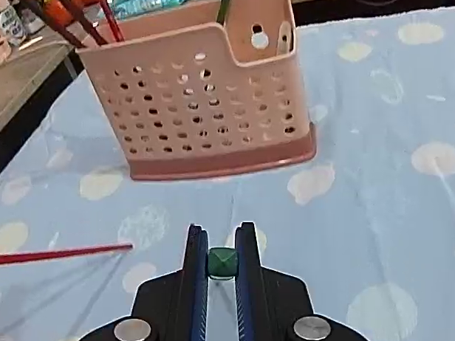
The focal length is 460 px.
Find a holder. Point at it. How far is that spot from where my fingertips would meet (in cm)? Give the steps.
Where the fingertips would meet: pixel (227, 254), depth ≈ 12.9 cm
Holder: pixel (206, 97), depth ≈ 38.5 cm
Ahead = object depth − fingertip depth = 38.5 − 12.9 = 25.6 cm
Right of the fingertips ≈ -1.5 cm
Down from the fingertips ≈ -6.2 cm
Distance = √(ahead² + right² + down²) = √(25.6² + (-1.5)² + (-6.2)²) = 26.4 cm
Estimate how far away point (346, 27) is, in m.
0.60
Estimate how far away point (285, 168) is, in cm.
40.6
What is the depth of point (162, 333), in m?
0.08
